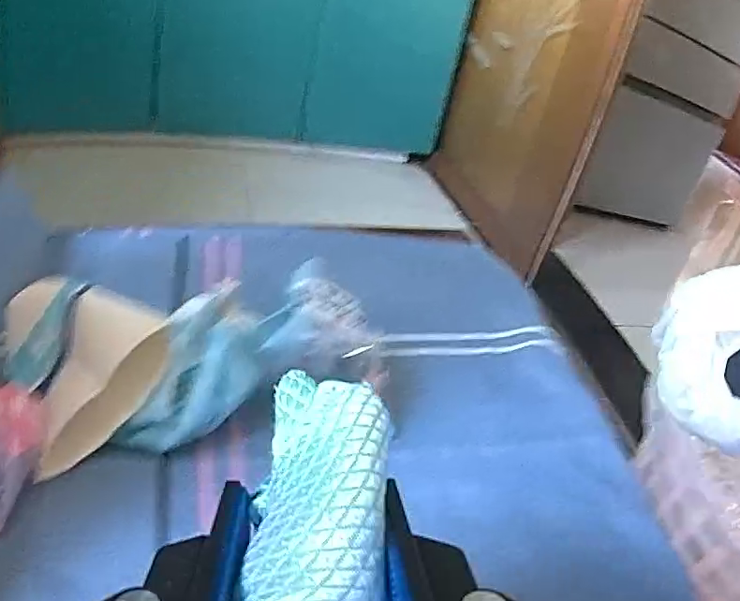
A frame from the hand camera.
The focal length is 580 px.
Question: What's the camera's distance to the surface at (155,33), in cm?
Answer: 132.4cm

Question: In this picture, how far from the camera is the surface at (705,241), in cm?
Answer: 217.4cm

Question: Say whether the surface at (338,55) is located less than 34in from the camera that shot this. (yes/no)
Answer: no

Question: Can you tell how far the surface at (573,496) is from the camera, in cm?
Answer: 28.8cm

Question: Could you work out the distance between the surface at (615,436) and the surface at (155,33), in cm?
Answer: 145.1cm

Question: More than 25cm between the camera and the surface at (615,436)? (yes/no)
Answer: yes

